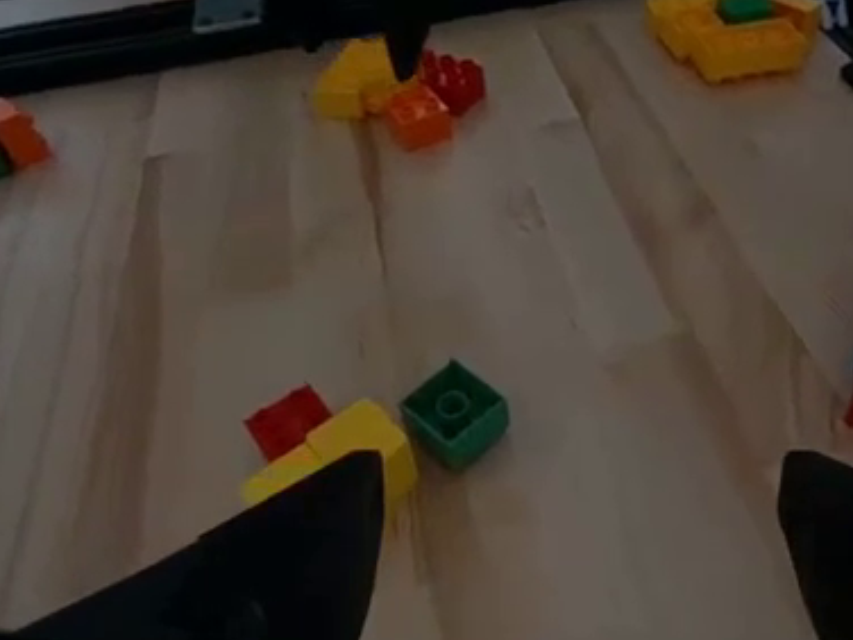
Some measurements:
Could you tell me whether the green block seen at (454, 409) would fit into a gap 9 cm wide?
yes
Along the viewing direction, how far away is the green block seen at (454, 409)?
around 31 cm
